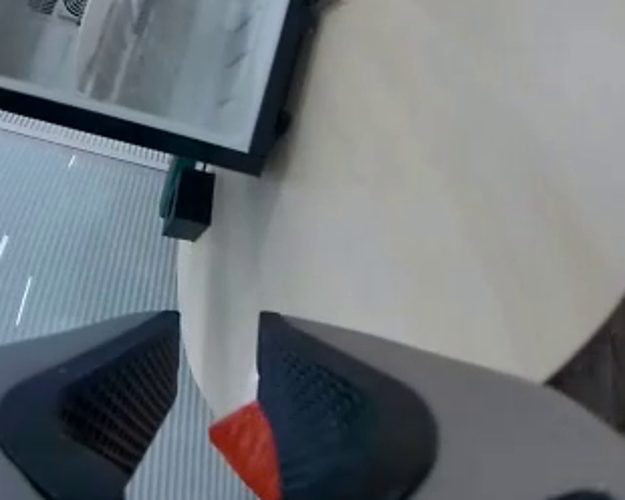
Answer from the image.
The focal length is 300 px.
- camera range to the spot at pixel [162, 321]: 0.098 m
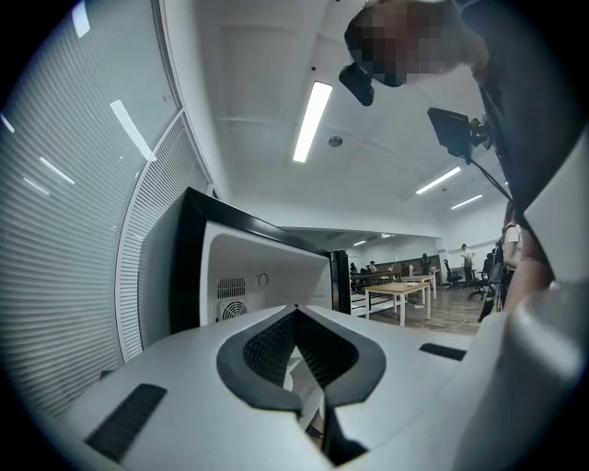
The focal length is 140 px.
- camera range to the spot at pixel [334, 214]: 3.309 m
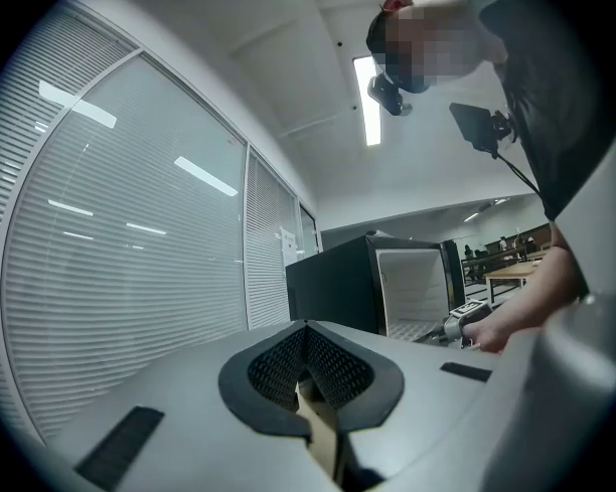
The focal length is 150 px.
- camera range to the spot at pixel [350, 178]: 3.016 m
